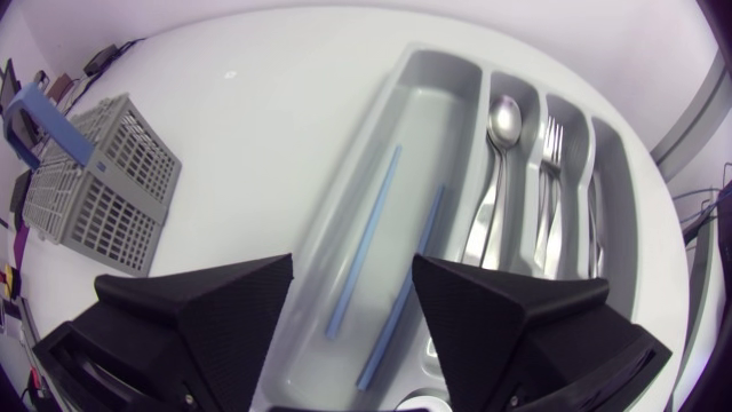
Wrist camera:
true distance point (288,382) to point (470,40) (centimeters):
50.1
point (518,267) camera range (centimeters):
15.3
depth at point (221,239) (centimeters):
21.1
depth to point (288,382) (centimeters):
14.9
